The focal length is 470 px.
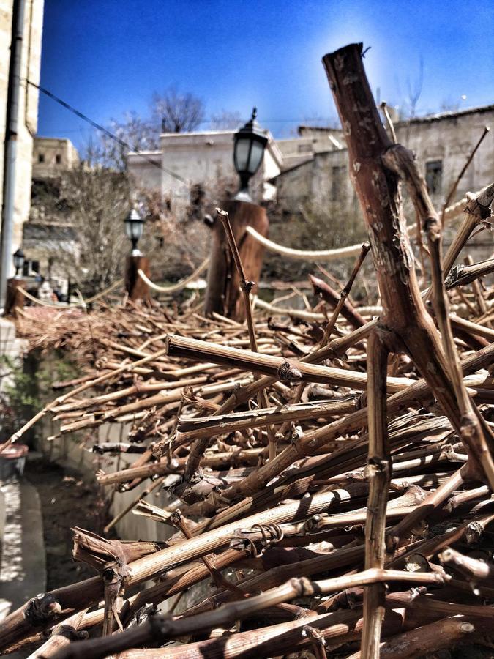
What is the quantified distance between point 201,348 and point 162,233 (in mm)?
17182

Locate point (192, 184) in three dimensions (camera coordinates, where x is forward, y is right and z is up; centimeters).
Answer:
(1931, -224, 592)

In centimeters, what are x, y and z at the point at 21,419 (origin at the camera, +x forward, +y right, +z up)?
(695, -331, -131)

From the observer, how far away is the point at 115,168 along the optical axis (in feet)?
58.6

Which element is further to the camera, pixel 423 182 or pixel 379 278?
pixel 379 278

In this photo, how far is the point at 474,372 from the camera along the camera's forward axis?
2.10ft

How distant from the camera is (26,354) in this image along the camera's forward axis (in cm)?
715

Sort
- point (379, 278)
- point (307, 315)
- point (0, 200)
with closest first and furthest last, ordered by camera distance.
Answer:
point (379, 278), point (307, 315), point (0, 200)

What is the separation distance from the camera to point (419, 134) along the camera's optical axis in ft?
51.0

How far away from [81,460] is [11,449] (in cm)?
97

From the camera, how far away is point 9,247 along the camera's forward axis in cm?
942

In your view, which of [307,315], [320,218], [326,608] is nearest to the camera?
[326,608]

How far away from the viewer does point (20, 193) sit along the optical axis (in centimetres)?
1580

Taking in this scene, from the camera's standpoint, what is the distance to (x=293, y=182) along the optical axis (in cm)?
1927

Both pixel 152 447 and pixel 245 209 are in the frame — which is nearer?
pixel 152 447

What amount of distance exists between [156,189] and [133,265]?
51.7 ft

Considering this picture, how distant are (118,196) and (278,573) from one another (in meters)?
16.2

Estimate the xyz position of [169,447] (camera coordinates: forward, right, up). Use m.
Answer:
(0.66, -0.11, -0.16)

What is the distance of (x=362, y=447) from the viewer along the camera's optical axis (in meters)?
0.67

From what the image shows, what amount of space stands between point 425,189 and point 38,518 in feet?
18.6

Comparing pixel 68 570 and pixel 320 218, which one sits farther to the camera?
pixel 320 218

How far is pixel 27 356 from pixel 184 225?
11587mm

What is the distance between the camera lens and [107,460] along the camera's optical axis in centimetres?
345
